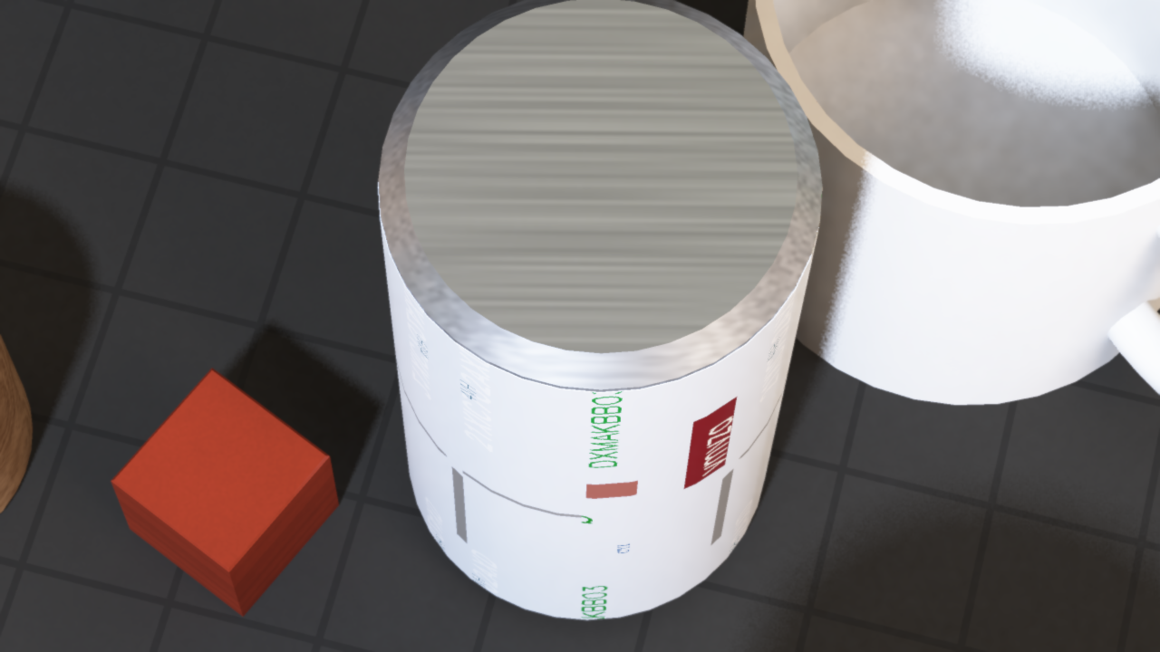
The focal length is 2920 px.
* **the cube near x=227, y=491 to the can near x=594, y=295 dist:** 114 mm.
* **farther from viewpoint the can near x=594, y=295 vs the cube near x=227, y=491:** The cube.
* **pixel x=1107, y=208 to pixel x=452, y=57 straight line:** 113 mm.
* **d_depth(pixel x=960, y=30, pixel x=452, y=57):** 137 mm.
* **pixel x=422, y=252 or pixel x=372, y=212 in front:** Pixel x=422, y=252.
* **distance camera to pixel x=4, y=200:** 561 mm.
